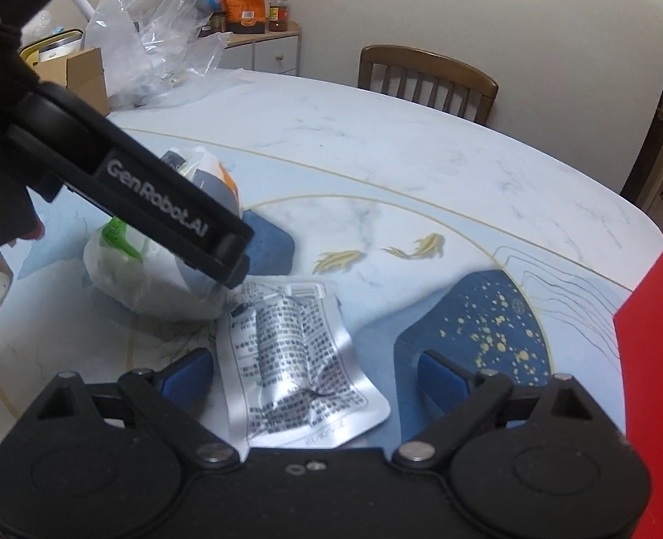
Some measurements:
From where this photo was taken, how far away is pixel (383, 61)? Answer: about 948 mm
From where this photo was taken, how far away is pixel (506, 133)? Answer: about 988 mm
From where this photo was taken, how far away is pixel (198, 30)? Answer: about 515 mm
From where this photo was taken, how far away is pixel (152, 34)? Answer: about 437 mm
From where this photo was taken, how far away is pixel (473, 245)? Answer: about 247 mm
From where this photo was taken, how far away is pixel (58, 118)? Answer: about 58 mm
